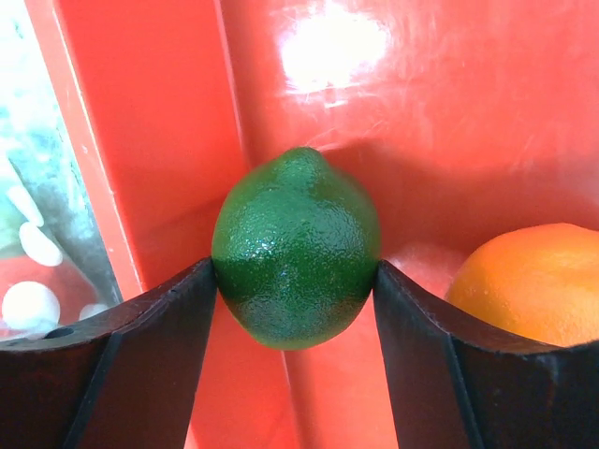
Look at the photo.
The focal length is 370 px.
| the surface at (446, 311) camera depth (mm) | 90 |
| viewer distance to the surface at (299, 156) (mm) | 125 |
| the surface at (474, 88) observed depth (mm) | 138 |
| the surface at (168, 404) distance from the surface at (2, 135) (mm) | 245 |
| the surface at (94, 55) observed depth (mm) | 111 |
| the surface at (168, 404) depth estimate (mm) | 99 |
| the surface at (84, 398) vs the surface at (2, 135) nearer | surface at (84, 398) |
